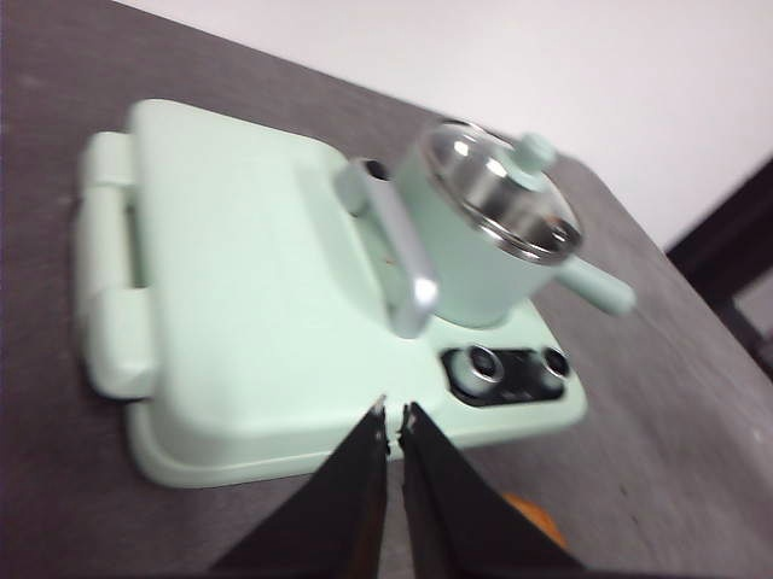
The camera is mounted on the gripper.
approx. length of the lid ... 15 cm
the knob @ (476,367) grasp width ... 4 cm
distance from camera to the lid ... 41 cm
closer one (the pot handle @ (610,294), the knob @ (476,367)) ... the knob
